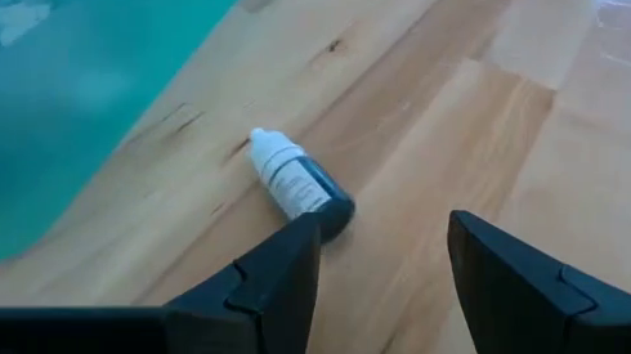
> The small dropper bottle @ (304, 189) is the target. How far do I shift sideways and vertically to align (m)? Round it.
0.02 left, 0.00 up
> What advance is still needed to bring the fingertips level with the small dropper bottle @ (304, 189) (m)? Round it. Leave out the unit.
0.02
